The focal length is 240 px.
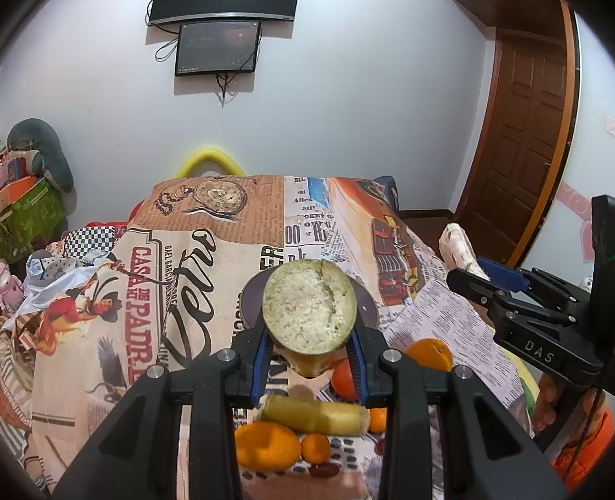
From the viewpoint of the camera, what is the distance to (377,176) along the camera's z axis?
62.81 inches

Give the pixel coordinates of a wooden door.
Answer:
(523, 139)

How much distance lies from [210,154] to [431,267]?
1.145 m

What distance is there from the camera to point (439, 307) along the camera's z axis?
0.364 meters

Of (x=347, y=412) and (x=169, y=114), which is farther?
(x=169, y=114)

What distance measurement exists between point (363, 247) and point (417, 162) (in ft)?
5.006

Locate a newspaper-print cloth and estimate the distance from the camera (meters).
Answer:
(216, 246), 0.417 meters

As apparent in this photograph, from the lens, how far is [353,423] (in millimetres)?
189

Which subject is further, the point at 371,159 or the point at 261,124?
the point at 371,159

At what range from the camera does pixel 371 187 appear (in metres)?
0.669

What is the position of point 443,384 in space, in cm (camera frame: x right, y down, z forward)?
(4.4, 4.4, 6.1)

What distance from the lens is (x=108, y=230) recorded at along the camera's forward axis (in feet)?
1.924

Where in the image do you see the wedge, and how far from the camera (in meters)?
(458, 246), 0.164 meters

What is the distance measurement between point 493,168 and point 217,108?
207.7 centimetres

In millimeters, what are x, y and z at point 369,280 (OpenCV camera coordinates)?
(106, 52, 403)

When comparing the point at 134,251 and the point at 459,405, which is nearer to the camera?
the point at 459,405

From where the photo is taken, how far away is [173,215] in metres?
0.438

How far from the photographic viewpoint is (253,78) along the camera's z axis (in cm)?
98.2

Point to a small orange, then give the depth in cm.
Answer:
[316, 449], 16.6 cm

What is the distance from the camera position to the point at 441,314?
35.2 centimetres

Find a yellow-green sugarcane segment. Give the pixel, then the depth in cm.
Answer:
(309,307), 8.9 cm

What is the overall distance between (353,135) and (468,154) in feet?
4.056
